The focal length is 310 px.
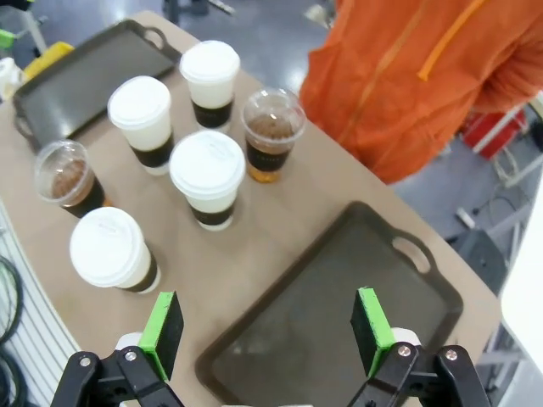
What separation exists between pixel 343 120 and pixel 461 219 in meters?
1.532

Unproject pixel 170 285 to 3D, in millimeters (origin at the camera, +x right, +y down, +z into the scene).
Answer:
(-157, 114, 449)

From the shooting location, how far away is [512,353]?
70.0 centimetres

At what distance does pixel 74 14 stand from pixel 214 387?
10.709ft

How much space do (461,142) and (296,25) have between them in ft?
5.237

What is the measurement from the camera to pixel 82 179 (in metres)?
0.342

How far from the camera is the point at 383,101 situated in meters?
0.518

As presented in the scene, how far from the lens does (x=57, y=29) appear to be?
1.949 metres

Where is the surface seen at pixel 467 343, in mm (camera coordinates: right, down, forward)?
(369, 249, 459)

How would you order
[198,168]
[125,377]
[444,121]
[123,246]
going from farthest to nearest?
[444,121]
[198,168]
[123,246]
[125,377]

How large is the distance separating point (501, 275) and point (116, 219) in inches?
59.50

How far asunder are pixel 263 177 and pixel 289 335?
10.19 inches

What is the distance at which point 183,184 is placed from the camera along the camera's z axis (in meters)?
0.341

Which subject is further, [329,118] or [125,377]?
[329,118]

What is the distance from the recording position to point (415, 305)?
1.574 feet

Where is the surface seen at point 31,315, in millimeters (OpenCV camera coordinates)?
(-538, 231, 508)

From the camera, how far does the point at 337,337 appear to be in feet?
1.463

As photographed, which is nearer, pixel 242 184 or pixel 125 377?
pixel 125 377

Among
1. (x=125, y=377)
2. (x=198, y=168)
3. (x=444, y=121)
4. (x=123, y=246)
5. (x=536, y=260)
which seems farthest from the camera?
(x=536, y=260)

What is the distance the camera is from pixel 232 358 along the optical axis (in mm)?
415

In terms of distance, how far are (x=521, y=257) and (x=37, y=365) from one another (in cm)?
114.6

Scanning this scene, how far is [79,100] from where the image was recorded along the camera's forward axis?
0.561 m

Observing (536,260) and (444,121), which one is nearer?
(444,121)
